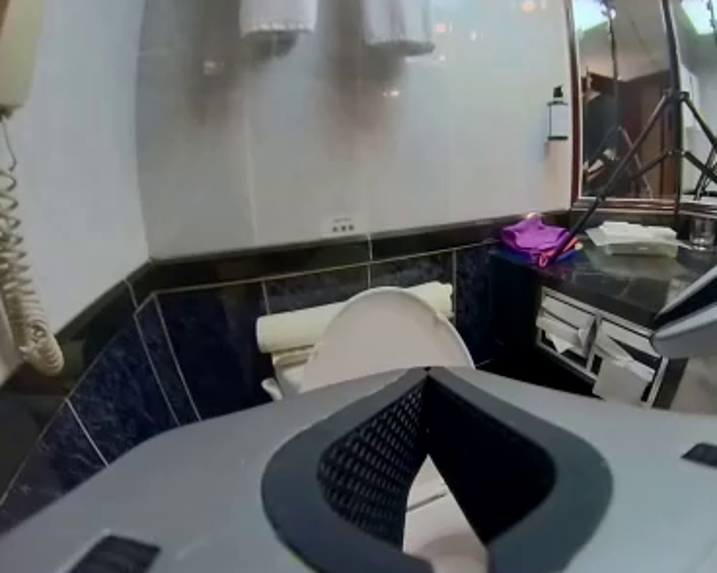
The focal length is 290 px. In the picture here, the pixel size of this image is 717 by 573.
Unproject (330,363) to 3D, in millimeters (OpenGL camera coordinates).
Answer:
(-48, -127, -502)

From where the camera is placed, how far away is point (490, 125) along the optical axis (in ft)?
2.04

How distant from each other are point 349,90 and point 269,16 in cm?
21.6

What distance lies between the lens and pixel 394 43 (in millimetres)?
431

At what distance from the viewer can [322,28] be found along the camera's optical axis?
0.46 meters

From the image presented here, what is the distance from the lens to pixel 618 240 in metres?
0.59

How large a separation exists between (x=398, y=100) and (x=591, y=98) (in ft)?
2.44

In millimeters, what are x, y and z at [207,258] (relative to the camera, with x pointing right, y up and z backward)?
(-306, 48, -588)

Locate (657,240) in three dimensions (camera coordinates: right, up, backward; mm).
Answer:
(773, 79, -524)

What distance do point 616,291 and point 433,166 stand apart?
0.49 metres

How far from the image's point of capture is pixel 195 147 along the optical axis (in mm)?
507

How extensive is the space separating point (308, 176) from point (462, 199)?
1.241ft

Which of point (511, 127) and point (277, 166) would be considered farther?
point (511, 127)

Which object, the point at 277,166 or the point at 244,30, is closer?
the point at 244,30

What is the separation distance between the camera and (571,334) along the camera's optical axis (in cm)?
54.2

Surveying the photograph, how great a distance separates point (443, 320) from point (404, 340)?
0.259 feet

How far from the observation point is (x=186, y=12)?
1.305 ft

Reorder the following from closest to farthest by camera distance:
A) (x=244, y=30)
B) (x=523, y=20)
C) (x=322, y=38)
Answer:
(x=244, y=30), (x=322, y=38), (x=523, y=20)

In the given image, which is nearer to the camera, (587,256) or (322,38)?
(322,38)

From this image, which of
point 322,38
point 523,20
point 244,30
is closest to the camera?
point 244,30

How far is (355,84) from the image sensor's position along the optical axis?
1.719 feet

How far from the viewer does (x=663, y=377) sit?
35.7 centimetres

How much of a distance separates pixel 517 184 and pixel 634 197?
1.477ft
